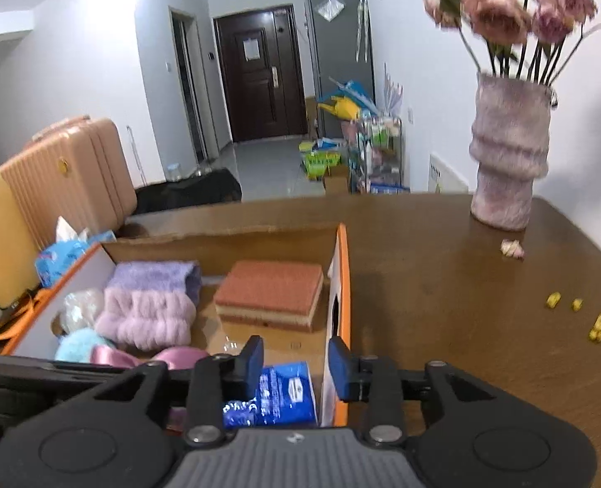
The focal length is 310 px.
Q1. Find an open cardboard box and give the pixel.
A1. (339, 236)

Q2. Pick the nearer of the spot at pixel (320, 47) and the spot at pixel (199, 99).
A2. the spot at pixel (320, 47)

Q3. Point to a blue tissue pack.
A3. (273, 394)

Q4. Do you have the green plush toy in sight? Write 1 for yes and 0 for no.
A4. 0

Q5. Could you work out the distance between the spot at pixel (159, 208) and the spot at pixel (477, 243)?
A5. 1.13 meters

